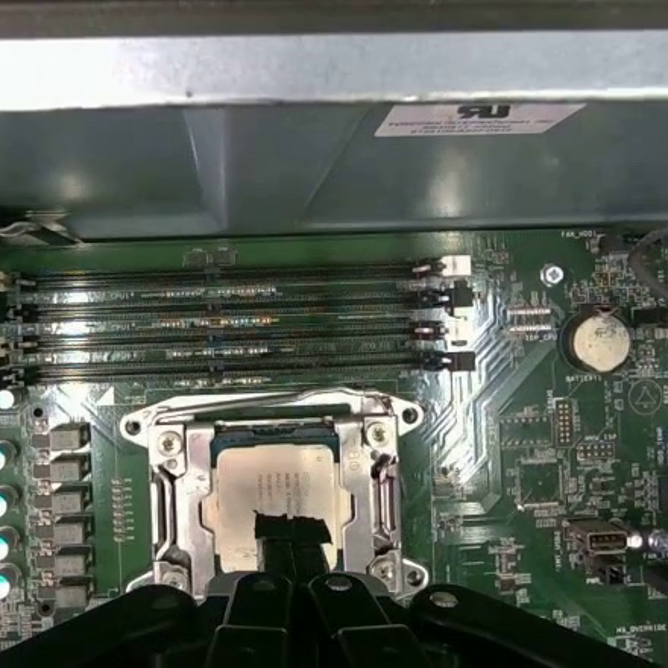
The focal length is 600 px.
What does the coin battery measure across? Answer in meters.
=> 0.025 m
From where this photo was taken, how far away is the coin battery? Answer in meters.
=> 0.207 m
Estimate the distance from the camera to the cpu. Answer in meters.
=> 0.200 m
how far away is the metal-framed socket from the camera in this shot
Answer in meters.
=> 0.202 m
